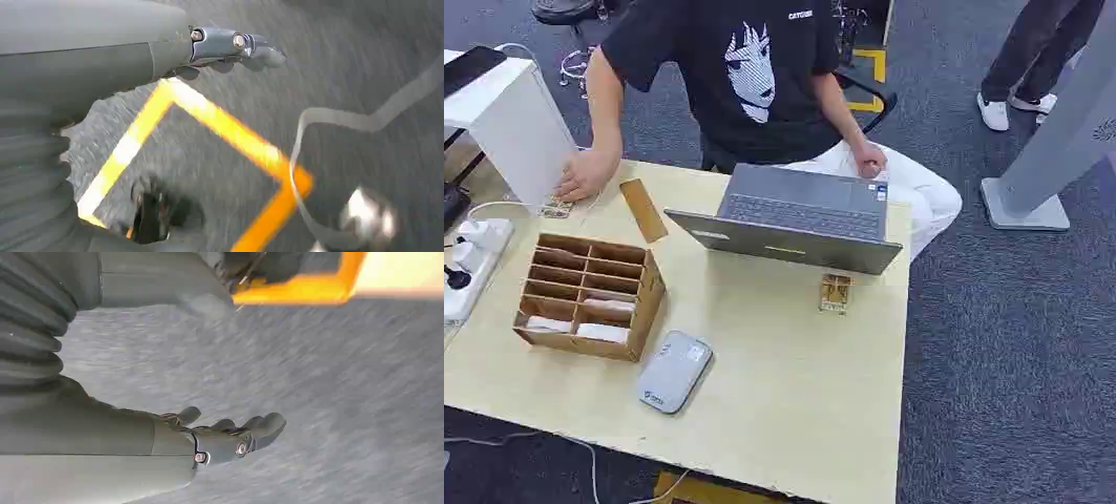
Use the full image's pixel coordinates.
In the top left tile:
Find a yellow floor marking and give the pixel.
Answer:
[220, 123]

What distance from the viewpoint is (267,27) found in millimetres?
499
